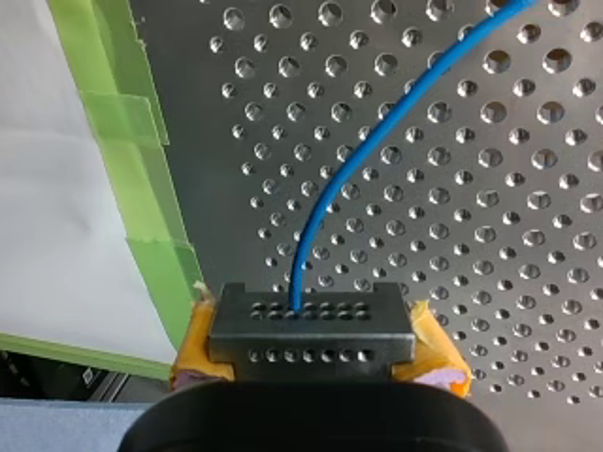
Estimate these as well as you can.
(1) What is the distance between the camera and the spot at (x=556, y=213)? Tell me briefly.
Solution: Close to 24.0 cm.
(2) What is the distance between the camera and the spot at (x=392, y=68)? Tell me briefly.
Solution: Close to 22.4 cm.
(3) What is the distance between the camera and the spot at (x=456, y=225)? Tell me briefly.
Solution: Close to 25.9 cm.
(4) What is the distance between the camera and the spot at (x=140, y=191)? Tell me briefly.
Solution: Close to 30.8 cm.
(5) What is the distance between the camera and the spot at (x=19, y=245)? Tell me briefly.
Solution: Close to 38.5 cm.
